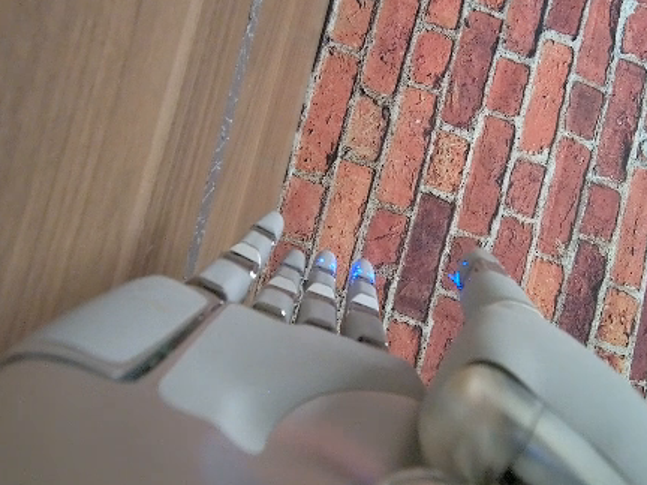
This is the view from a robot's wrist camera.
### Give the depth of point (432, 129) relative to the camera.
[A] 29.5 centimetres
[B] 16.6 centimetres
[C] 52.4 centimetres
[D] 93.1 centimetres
[C]

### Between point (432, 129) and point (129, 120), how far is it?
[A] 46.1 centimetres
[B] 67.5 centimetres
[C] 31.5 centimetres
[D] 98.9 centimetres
[A]

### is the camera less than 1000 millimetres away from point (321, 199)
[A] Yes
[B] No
[A]

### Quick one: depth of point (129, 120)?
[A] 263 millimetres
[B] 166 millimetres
[B]

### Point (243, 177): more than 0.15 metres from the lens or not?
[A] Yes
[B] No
[A]

